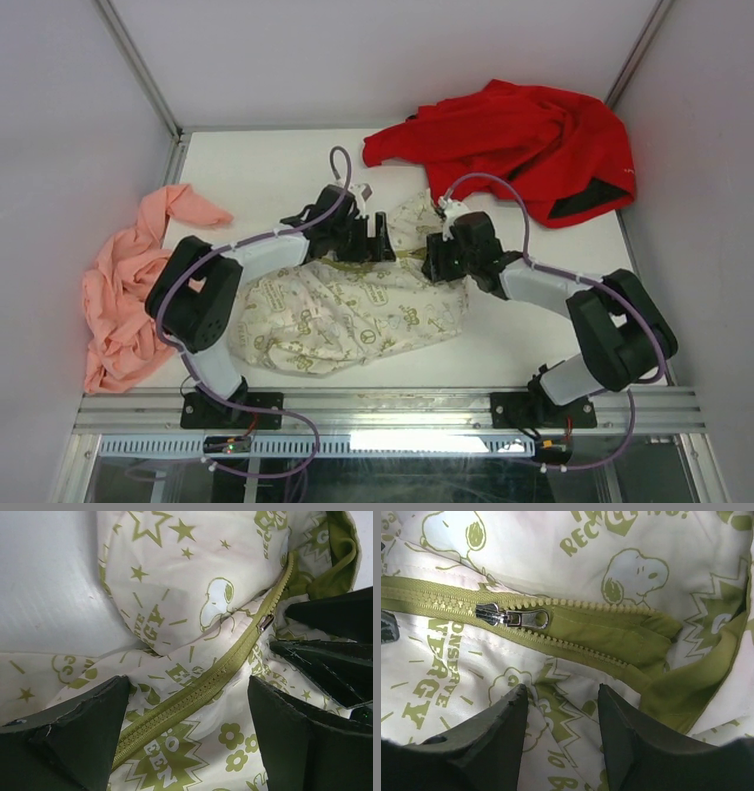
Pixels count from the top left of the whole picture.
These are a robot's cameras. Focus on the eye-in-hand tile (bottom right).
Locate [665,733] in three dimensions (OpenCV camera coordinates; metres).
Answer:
(0.030, 0.025, 0.082)

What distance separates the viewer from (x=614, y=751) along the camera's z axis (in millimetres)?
102

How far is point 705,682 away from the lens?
10.7 cm

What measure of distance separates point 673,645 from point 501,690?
0.090 metres

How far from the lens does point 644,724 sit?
9.0 cm

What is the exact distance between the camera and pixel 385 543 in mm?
186

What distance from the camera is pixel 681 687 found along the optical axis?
4.46 inches

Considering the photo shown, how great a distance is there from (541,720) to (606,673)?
42 millimetres

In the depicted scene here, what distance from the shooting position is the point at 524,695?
0.134 meters

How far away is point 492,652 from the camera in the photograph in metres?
0.138

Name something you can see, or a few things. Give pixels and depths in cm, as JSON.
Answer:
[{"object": "slider", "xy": [498, 615], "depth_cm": 12.9}]

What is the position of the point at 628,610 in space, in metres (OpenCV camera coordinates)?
(0.029, -0.019, 0.130)

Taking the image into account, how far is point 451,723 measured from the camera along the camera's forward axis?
0.123 metres

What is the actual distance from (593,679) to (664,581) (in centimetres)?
5.9

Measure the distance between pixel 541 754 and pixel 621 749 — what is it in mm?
52
